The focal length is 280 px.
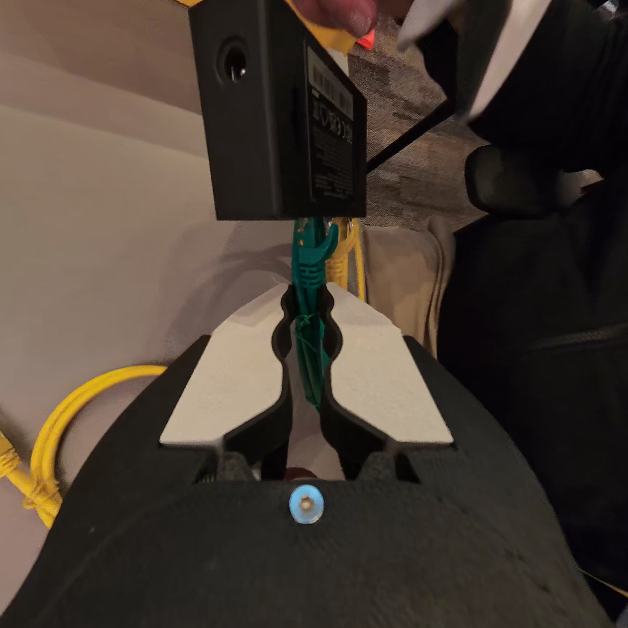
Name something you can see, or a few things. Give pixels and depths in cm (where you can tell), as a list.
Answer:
- yellow cord [339, 264]
- black switch [263, 118]: 7.0 cm
- green cord [309, 260]
- grey table [82, 227]: 18.9 cm

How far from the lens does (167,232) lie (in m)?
0.213

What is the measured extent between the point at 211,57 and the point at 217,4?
1.0cm

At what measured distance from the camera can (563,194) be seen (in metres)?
0.333

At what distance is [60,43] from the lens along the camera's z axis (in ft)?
0.618

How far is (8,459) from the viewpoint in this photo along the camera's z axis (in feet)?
0.517

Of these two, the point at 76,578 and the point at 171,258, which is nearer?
the point at 76,578

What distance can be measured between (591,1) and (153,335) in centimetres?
76.7

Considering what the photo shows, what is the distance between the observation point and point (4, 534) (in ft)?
0.538

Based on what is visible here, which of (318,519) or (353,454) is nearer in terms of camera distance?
(318,519)

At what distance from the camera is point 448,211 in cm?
143.5

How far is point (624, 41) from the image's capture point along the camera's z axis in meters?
0.236

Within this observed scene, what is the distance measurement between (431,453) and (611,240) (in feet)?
0.963

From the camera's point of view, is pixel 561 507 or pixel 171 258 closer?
pixel 171 258

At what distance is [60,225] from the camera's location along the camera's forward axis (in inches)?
7.23

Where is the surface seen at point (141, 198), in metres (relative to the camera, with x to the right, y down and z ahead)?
(-0.129, -0.087, 0.206)

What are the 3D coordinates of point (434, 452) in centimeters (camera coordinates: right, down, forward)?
(2.6, 3.0, 6.2)

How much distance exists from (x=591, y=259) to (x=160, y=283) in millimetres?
355
